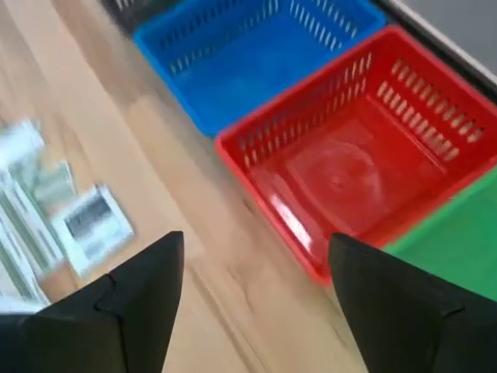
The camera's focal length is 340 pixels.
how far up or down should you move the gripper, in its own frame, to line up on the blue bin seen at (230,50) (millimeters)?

65 millimetres up

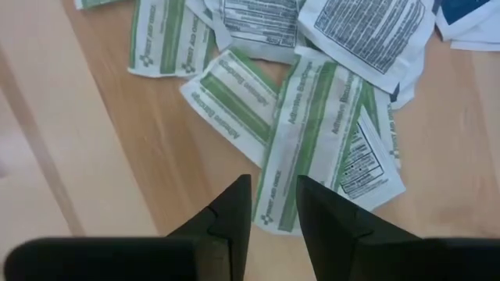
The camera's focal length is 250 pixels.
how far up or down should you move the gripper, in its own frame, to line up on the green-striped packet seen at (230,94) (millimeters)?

35 millimetres up

